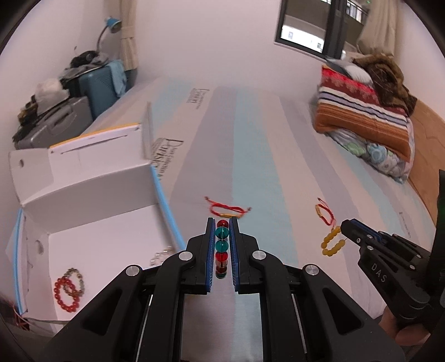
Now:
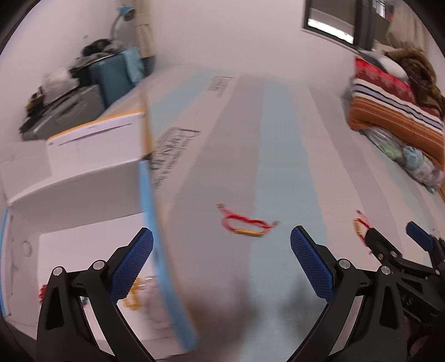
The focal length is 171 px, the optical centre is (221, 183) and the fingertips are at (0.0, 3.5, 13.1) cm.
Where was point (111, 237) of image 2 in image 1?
[118, 231]
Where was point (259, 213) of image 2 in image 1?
[236, 202]
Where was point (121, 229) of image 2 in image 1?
[126, 223]
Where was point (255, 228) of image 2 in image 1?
[234, 213]
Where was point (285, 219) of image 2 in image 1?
[257, 205]
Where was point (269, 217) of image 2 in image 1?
[244, 204]
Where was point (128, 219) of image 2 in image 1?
[131, 215]
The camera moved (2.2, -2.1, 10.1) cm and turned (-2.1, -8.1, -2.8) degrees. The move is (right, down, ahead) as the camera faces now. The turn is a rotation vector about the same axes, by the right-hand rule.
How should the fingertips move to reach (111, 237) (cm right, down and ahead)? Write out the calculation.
Match in image 1: (118, 231)
Lens distortion: too large to triangulate
Depth ≈ 25.1 cm
Right of the camera ≈ -19.8 cm
Down from the camera ≈ 9.7 cm
Offset = (right, down, depth) - fingertips = (-19.8, 9.7, 25.1) - (0.0, 3.5, 13.1) = (-19.8, 6.2, 12.0) cm
Would closing now pinch that exact spot? no
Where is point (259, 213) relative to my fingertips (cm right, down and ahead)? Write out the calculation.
Match in image 1: (236, 202)
Lens distortion: small
Corrected for the turn = (236, 202) rotated by (2.1, 8.1, 2.8) degrees = (260, 197)
Disparity in y = 197 - 213 = -16 px
Pixels from centre = 197 - 183 = 14 px
Depth = (focal length × move down - pixels from centre × move ahead) / disparity = (171 × (-2.1) - 14 × 10.1) / (-16) = (-359.1 - 141.4) / (-16) = -500.5 / (-16) = 31.3 cm
Right of the camera ≈ 7.1 cm
Down from the camera ≈ 5.8 cm
Offset = (right, down, depth) - fingertips = (7.1, 5.8, 31.3) - (0.0, 3.5, 13.1) = (7.1, 2.3, 18.2) cm
Would closing now pinch that exact spot? no
